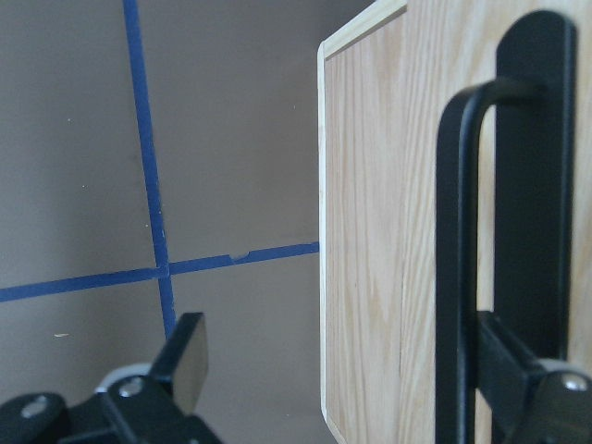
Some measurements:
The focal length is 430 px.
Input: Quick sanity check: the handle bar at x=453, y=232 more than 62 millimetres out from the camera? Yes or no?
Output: yes
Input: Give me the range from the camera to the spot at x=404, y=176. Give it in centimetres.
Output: 24.0 centimetres.
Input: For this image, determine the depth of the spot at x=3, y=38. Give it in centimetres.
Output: I'd estimate 28.9 centimetres.
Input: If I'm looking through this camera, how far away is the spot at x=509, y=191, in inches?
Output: Maybe 6.1 inches.
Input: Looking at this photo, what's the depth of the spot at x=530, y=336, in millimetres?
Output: The spot at x=530, y=336 sits about 152 millimetres away.
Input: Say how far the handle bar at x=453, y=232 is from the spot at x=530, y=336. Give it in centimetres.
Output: The distance is about 5.2 centimetres.
